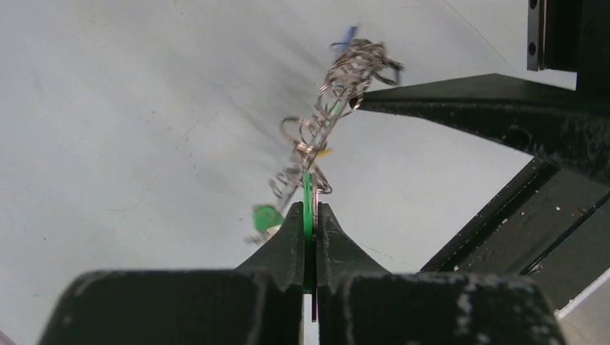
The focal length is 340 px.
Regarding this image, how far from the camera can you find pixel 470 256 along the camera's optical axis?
383mm

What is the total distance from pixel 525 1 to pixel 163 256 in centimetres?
50.5

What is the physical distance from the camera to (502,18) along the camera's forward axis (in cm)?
34.9

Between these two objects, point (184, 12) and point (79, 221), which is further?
point (79, 221)

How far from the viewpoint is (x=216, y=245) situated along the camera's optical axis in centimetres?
41.4

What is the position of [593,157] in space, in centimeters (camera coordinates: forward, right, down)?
(9.1, 8.1, -0.4)

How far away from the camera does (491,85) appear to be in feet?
0.42

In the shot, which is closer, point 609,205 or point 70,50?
point 609,205

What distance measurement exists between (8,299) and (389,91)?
1.839 ft

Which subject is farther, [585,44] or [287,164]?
[287,164]

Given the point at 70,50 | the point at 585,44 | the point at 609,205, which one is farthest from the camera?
the point at 70,50

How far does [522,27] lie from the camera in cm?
34.8

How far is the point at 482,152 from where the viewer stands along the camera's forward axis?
369mm

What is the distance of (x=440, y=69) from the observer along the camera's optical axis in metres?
0.36

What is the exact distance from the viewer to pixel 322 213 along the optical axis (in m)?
0.13

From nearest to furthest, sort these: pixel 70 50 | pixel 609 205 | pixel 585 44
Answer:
pixel 585 44
pixel 609 205
pixel 70 50

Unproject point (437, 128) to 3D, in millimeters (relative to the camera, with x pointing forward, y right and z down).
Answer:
(371, 148, -49)

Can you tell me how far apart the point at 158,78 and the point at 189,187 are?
0.435 feet

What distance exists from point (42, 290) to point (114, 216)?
14.6 centimetres

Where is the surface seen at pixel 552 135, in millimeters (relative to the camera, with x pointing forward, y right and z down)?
(101, 77, -12)

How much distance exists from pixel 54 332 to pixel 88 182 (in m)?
0.46

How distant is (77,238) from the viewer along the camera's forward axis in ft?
1.42

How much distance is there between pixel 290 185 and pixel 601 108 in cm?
32.0
